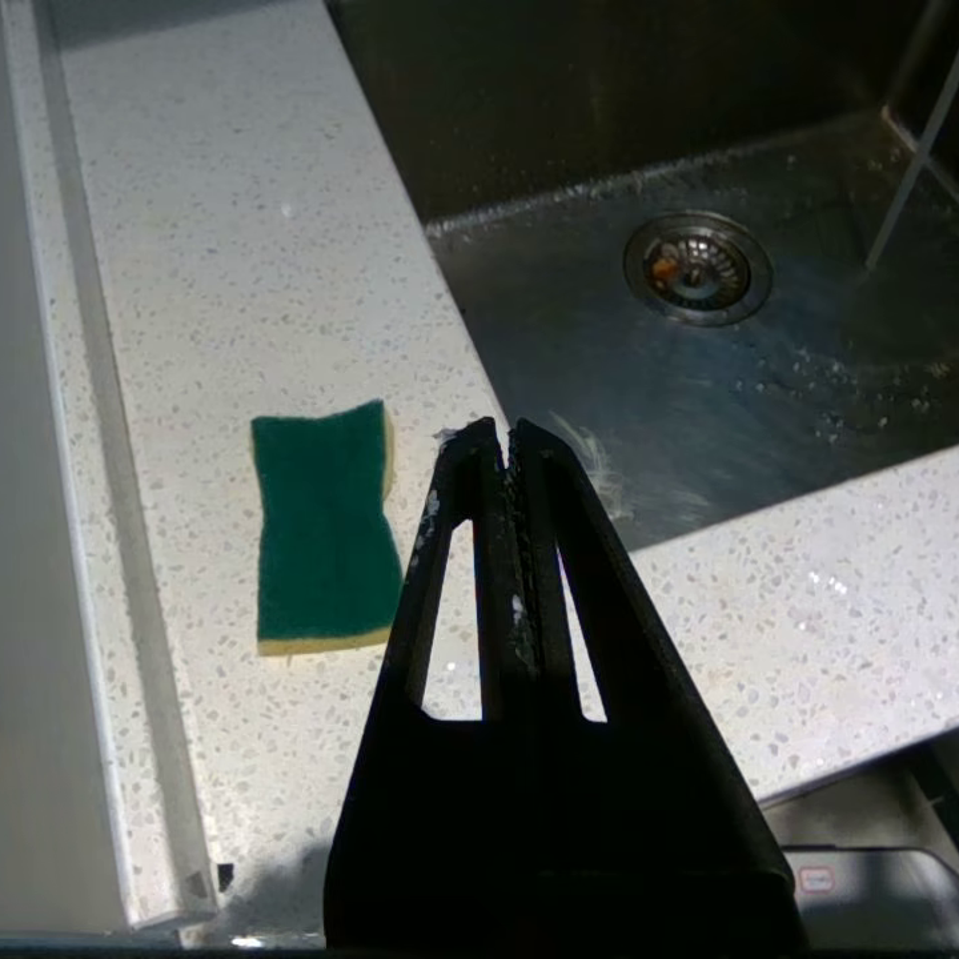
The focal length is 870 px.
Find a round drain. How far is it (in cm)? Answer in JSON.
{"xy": [699, 271], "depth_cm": 70.4}
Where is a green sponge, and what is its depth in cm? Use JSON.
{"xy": [320, 457], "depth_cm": 35.6}
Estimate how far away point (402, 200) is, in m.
0.426
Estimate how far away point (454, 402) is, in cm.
36.9
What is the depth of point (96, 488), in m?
0.306
